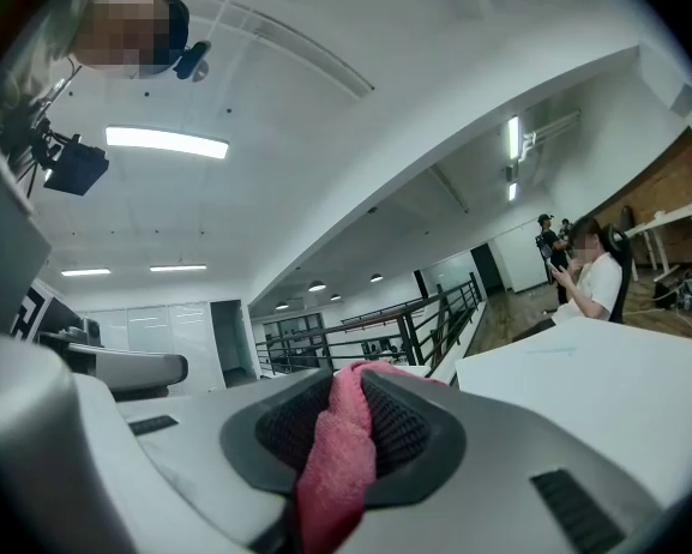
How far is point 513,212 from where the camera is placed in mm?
3773

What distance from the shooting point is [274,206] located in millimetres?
3239

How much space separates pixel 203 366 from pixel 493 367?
17.882ft

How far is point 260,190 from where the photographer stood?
286.2 centimetres

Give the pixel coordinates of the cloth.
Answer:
(332, 463)

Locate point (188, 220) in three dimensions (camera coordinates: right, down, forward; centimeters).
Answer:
(-312.7, -112.9, 285.9)

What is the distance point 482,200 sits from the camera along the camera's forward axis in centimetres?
437.5

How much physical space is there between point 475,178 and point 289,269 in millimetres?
4671

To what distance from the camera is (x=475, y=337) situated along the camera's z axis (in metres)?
2.624

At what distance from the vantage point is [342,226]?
2.089 meters

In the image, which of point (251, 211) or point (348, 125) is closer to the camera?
point (348, 125)

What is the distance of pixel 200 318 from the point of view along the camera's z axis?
3.876m

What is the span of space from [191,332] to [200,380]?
3.976 feet

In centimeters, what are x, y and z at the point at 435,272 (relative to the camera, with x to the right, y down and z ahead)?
(293.3, -13.8, 550.8)

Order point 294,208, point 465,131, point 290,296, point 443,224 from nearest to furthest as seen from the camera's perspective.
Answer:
point 465,131 → point 294,208 → point 443,224 → point 290,296

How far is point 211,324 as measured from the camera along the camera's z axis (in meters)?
4.013

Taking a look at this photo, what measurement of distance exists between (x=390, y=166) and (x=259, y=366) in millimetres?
5177

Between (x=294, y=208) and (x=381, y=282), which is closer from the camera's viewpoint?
(x=294, y=208)
